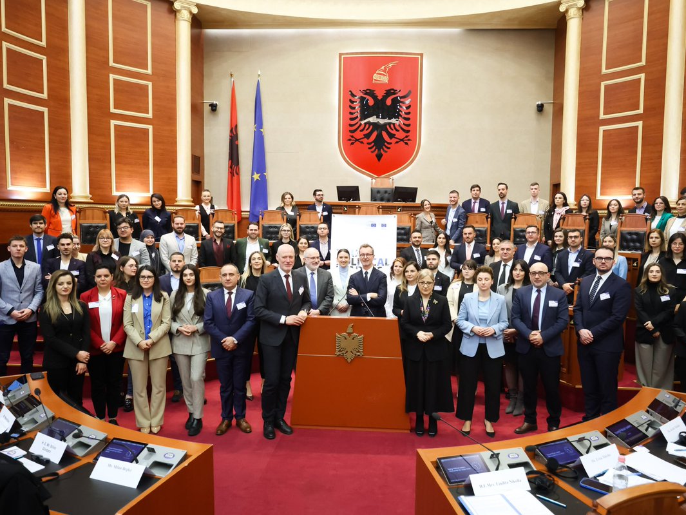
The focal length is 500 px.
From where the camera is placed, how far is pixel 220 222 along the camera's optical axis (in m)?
5.77

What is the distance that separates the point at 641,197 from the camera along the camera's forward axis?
21.6 feet

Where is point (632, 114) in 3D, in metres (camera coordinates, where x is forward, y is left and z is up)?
(8.14, -4.83, 2.39)

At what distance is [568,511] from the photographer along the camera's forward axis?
176 cm

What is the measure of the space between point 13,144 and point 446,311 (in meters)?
6.81

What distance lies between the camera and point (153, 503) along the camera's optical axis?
73.2 inches

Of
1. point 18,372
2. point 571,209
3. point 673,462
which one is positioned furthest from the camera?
point 571,209

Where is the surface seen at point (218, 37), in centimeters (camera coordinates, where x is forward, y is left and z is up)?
(1045, 261, 460)

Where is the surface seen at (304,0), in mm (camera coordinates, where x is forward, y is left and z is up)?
(9882, 765, 5116)

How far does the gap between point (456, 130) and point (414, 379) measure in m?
7.43

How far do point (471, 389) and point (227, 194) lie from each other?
7397mm

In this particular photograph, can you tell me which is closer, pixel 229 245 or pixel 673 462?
pixel 673 462

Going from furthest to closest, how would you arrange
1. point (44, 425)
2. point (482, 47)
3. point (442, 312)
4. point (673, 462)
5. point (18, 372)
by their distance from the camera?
1. point (482, 47)
2. point (18, 372)
3. point (442, 312)
4. point (44, 425)
5. point (673, 462)

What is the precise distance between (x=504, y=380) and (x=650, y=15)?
6.66 m

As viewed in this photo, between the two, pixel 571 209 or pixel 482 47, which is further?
pixel 482 47

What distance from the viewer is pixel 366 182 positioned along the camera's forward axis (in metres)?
10.4

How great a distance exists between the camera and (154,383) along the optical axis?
3989 millimetres

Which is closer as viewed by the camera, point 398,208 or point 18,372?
point 18,372

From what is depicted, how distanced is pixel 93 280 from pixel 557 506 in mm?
4294

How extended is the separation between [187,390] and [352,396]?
1355 millimetres

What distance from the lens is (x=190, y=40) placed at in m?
9.67

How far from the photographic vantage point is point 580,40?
876cm

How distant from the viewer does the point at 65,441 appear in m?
2.22
